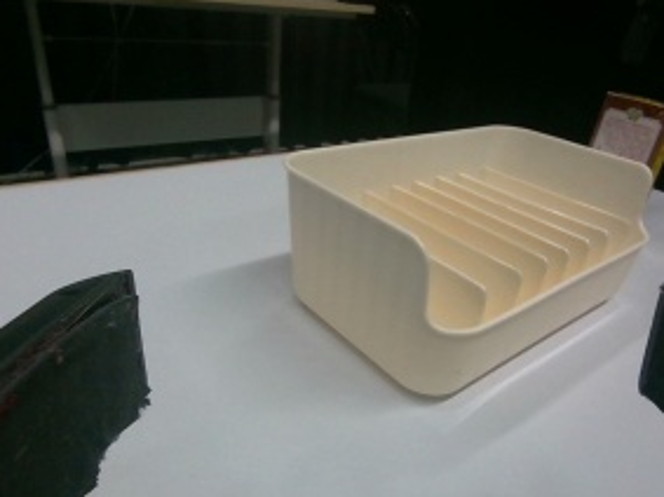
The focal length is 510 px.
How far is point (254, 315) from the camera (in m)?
0.32
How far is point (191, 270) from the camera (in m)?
0.35
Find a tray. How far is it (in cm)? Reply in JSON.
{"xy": [369, 273], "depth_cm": 25.0}
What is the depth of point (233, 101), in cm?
186.6
